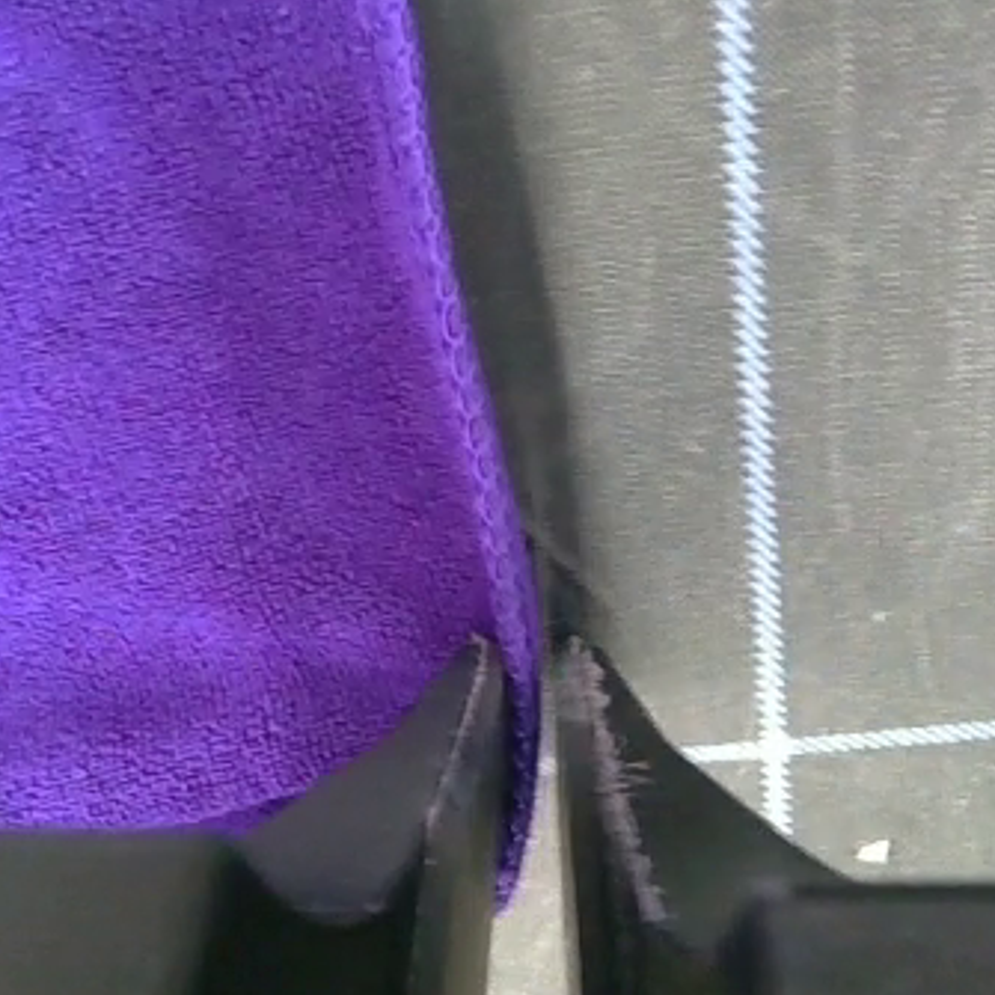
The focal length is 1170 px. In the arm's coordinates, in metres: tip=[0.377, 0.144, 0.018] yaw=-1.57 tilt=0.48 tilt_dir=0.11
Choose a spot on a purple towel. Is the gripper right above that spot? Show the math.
Purple towel: pixel (51, 476)
Going straight down, the gripper lands at: (527, 667)
Error right in the picture ≈ -0.058 m
Error up in the picture ≈ 0.026 m
Picture right, in the arm's axes = (cos(yaw), sin(yaw)) = (cos(-1.57), sin(-1.57)) = (0.001, -1.000)
Picture up, in the arm's axes = (-sin(yaw), cos(yaw)) = (1.000, 0.001)
Move = error right × picture right + error up × picture up = -0.058 × (0.001, -1.000) + 0.026 × (1.000, 0.001) = (0.026, 0.058) m
Goal = tip + move = (0.377, 0.144) + (0.026, 0.058) = (0.403, 0.202) m
Length of the move = √(0.026² + 0.058²) = 0.064 m
Lined up (within 0.02 m)? 0.064 ≥ 0.02, so no
